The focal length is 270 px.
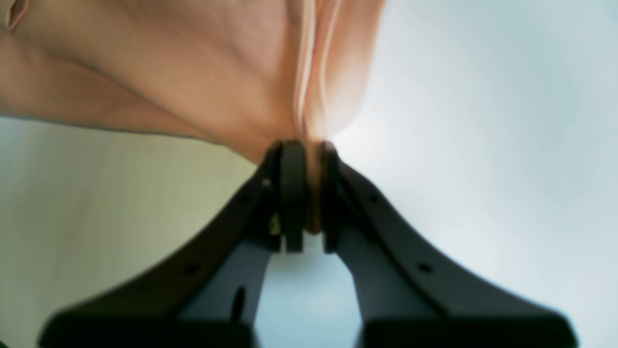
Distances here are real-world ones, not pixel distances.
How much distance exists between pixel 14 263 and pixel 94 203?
0.072 m

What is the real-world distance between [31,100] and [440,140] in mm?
204

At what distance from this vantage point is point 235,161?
12.8 centimetres

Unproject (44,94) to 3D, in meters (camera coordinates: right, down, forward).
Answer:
(-0.134, -0.040, 0.131)

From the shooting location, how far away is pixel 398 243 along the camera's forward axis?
0.213 ft

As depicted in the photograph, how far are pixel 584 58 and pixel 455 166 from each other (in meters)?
0.072

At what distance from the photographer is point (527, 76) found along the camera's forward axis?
0.119 metres

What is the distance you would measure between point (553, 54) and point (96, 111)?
216 millimetres

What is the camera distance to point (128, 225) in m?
0.146

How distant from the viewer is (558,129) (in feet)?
0.389

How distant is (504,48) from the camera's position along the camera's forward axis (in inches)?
4.70

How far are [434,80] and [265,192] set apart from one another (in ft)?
0.314

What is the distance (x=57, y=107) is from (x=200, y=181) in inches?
3.13

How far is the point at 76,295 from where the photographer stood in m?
0.153

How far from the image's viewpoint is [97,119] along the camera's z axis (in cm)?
13.0

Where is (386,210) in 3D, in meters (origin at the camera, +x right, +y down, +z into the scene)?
(0.022, 0.011, 0.077)

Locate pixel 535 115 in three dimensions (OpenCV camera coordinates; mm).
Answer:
(103, -27, 120)

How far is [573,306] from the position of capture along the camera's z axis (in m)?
0.122
